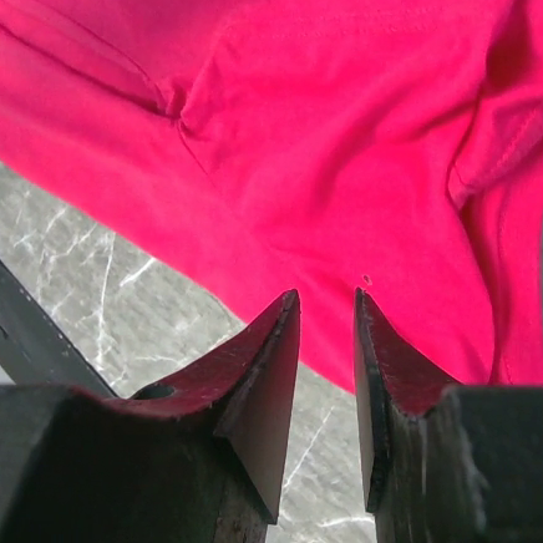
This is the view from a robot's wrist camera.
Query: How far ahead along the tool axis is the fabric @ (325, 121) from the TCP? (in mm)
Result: 110
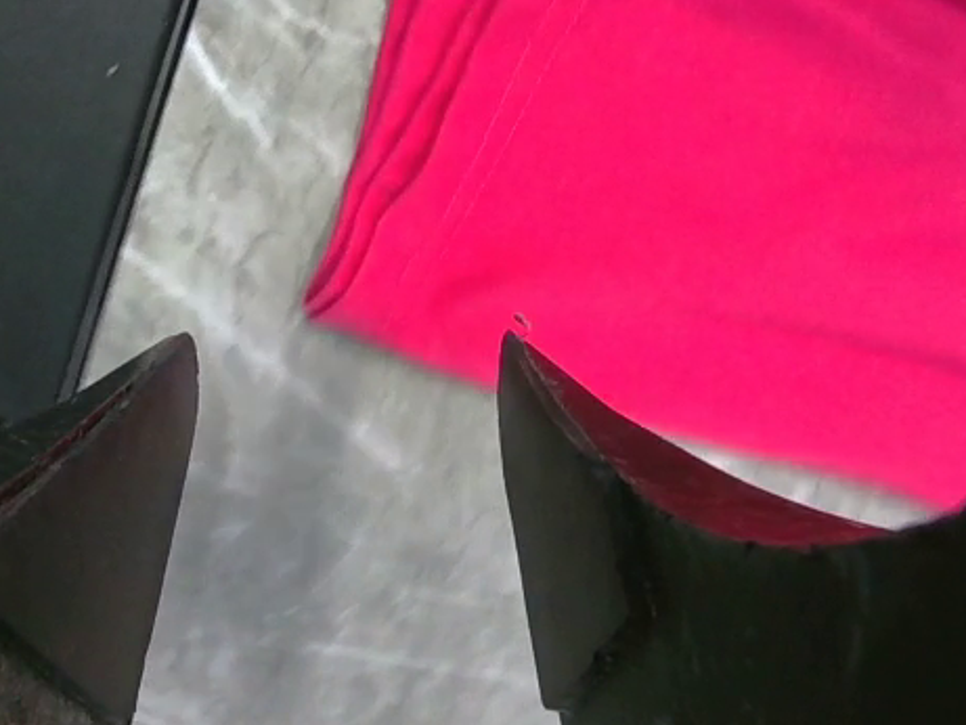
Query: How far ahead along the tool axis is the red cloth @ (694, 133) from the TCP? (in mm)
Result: 74
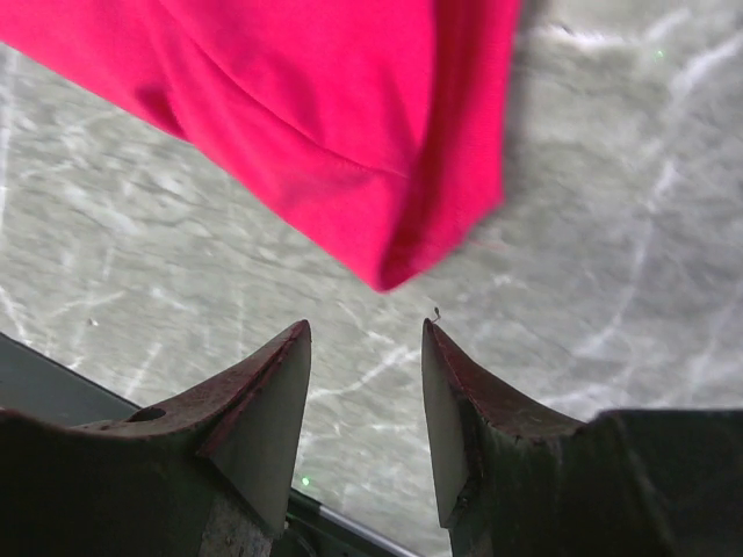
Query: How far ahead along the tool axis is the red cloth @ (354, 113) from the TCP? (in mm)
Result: 46
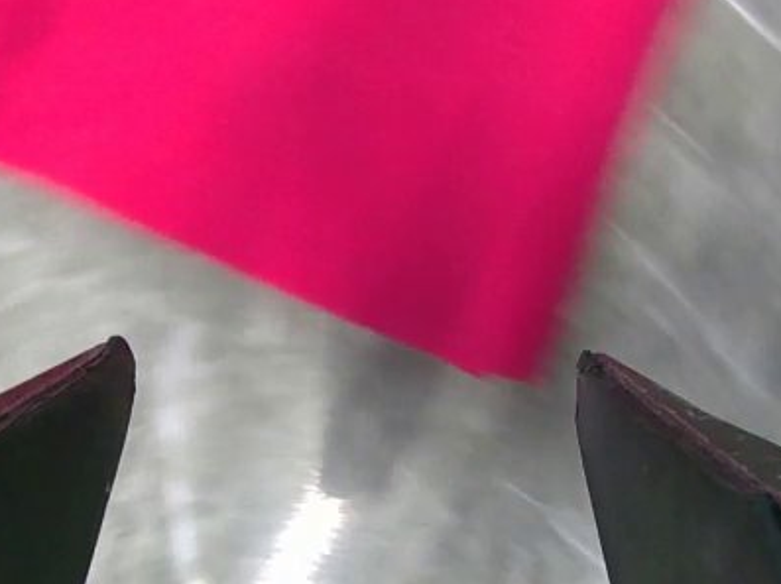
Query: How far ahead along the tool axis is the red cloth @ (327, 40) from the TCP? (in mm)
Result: 136
